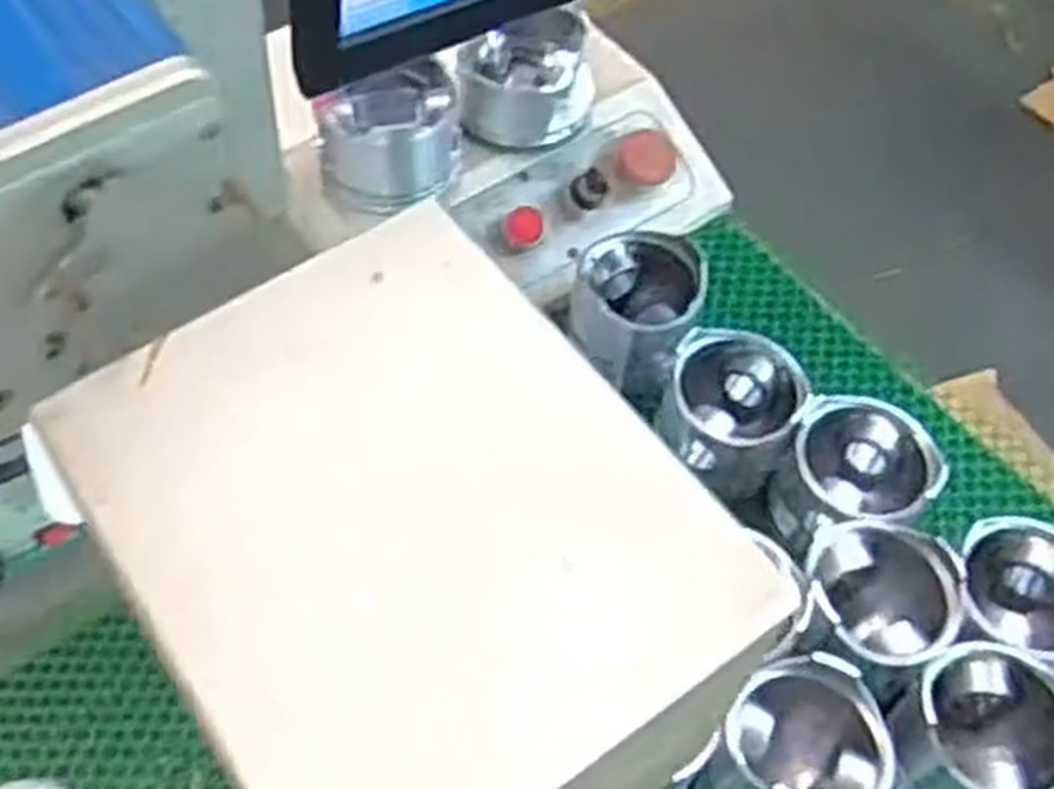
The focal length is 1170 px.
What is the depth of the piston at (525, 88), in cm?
77.8
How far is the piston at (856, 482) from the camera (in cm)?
64.1
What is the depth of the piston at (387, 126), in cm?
72.6
